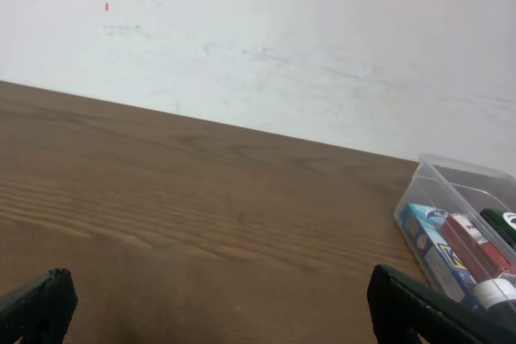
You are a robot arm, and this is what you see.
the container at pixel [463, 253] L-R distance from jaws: Right: 10.8 inches.
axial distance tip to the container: 7.6 inches.
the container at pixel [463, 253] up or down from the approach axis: Down.
